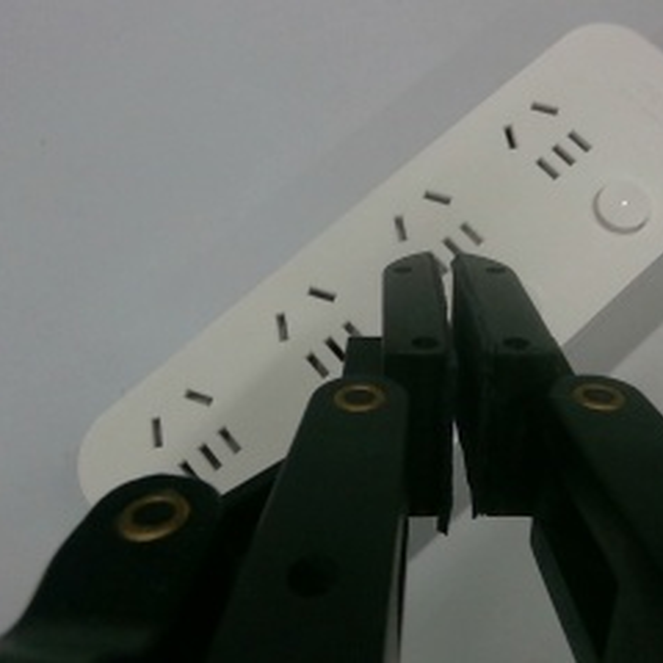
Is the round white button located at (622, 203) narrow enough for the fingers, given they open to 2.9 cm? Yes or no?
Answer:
yes
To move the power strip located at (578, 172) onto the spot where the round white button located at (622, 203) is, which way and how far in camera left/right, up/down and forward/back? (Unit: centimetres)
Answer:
right by 1.1 cm, down by 1.0 cm, back by 0.5 cm
